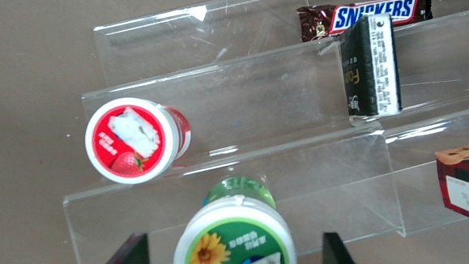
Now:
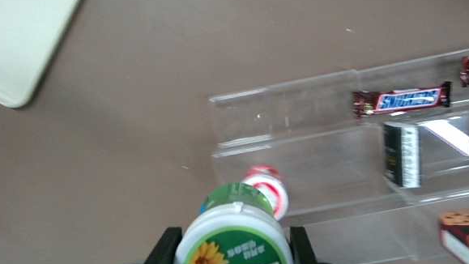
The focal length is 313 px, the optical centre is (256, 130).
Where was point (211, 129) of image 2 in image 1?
[100, 72]
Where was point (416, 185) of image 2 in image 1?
[395, 110]
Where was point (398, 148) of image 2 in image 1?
[365, 51]
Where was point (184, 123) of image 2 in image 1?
[60, 65]
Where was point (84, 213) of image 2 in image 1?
out of view
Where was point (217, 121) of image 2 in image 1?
[110, 60]
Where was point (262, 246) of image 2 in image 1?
moved
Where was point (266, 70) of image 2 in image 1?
out of view
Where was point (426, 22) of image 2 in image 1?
out of view
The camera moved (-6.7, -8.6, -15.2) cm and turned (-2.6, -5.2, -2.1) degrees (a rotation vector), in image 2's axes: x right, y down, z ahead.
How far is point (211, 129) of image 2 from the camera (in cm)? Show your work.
Match in image 1: (100, 72)
Lens distortion: small
Without the rotation = (100, 72) rotated by (2.6, 5.2, 2.1) degrees = (135, 55)
Shift in x = 135 - 211 = -76 px
Pixels from centre = 135 - 256 = -121 px
Depth = (focal length * move right - pixels from centre * move ahead) / shift = (313 * (-6.7) - (-121) * (-15.2)) / (-76) = (-2097.1 - 1839.2) / (-76) = -3936.3 / (-76) = 51.8 cm
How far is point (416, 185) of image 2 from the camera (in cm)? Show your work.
Match in image 1: (395, 110)
Lens distortion: small
Without the rotation = (395, 110) rotated by (2.6, 5.2, 2.1) degrees = (432, 100)
Shift in y = 100 - 185 = -85 px
Pixels from centre = 100 - 130 = -30 px
Depth = (focal length * move down - pixels from centre * move ahead) / shift = (313 * (-8.6) - (-30) * (-15.2)) / (-85) = (-2691.8 - 456) / (-85) = -3147.8 / (-85) = 37.0 cm
